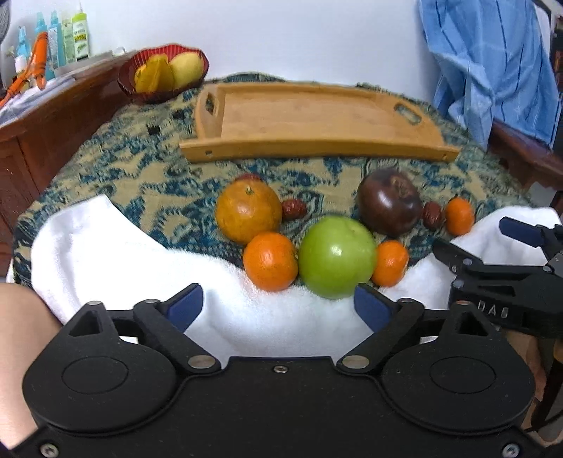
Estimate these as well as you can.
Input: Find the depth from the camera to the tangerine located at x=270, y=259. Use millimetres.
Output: approx. 175 millimetres
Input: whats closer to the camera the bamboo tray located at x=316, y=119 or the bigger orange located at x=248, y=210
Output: the bigger orange
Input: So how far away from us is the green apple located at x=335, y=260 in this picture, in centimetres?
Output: approx. 17.0 centimetres
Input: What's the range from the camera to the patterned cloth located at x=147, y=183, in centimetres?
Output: approx. 26.3 centimetres
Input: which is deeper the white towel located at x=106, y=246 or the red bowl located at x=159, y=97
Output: the red bowl
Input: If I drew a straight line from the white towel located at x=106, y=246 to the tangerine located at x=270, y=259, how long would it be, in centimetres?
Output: approx. 14.6 centimetres
